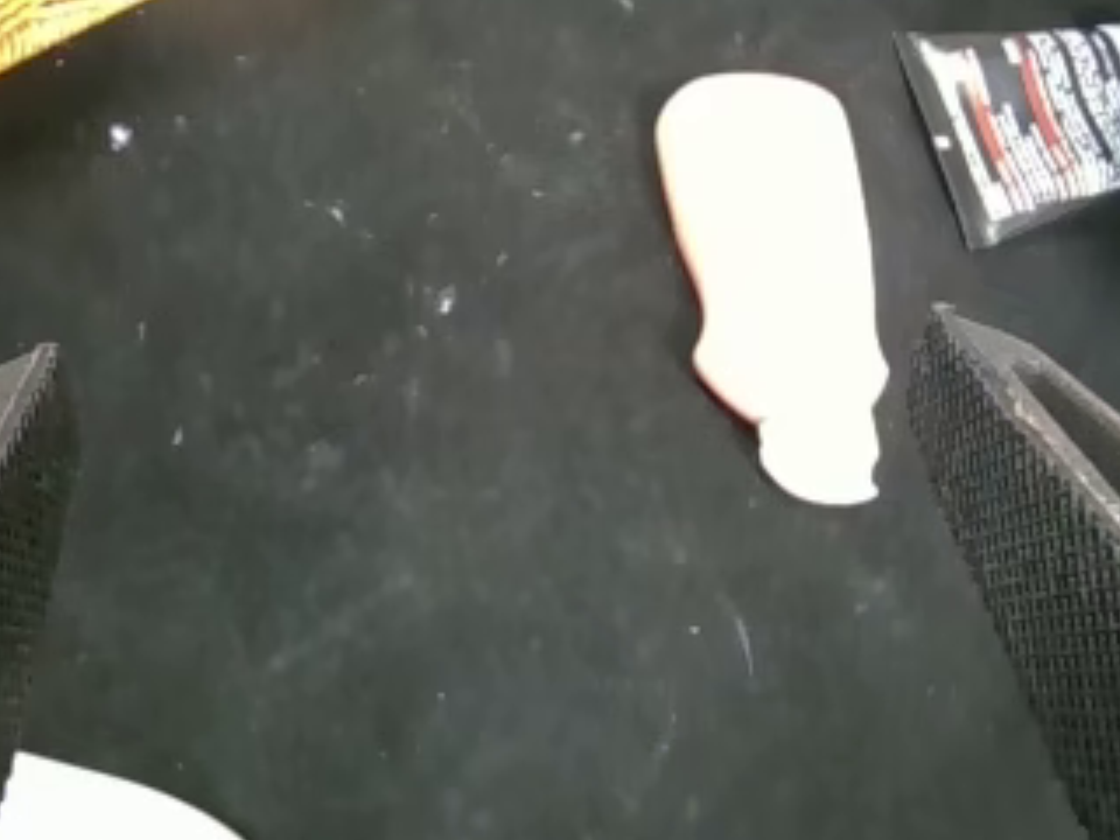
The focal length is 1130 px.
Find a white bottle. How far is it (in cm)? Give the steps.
Pixel: (754, 131)
Opposite edges: (744, 75), (817, 502)
Size in pixels = sqrt((817 - 744)^2 + (502 - 75)^2) = 433 px
Real size ≈ 11.7 cm
Depth = focal length * real size / size in pixels = 1130 * 11.7 / 433 = 30.5 cm
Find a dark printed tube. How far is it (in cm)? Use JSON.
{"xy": [1072, 113], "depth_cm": 34.8}
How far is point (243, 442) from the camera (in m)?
0.258
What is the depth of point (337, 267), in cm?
28.0
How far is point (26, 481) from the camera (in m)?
0.104
